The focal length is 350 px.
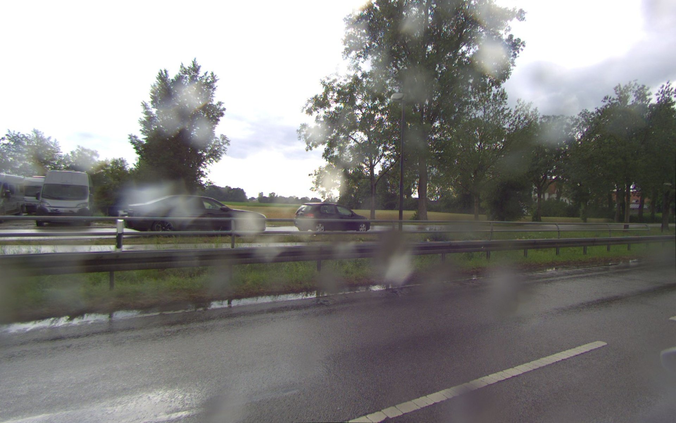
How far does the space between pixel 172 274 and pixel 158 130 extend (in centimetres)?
2486

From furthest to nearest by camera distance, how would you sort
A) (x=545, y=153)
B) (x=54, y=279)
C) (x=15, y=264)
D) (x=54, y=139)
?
(x=54, y=139)
(x=545, y=153)
(x=54, y=279)
(x=15, y=264)

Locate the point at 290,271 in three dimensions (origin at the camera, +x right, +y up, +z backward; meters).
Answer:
(-1.10, -1.21, -7.63)

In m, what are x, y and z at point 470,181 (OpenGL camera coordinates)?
(13.40, 3.27, -35.86)

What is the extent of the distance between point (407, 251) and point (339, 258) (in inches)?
75.6

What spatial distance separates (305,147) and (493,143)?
22194 millimetres

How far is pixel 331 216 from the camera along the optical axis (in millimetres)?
8067

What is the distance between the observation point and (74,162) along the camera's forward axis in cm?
2876

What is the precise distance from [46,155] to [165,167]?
34272 mm

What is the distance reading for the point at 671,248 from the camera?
1640 centimetres

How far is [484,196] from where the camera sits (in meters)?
41.1

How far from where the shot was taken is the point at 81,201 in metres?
17.1

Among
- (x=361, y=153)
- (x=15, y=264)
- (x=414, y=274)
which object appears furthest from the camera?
(x=361, y=153)

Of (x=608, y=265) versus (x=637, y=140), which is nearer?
(x=608, y=265)

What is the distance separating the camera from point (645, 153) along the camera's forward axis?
106 feet

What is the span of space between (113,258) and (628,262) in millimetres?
14619

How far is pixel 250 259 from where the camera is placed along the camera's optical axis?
6.78 meters

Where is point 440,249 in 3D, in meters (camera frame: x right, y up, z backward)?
(2.73, -0.92, -9.45)

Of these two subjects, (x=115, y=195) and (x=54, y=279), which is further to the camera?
(x=115, y=195)

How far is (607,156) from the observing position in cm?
3022

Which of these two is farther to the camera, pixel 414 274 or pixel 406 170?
pixel 406 170

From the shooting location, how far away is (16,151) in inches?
1910

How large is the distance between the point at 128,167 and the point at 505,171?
167ft
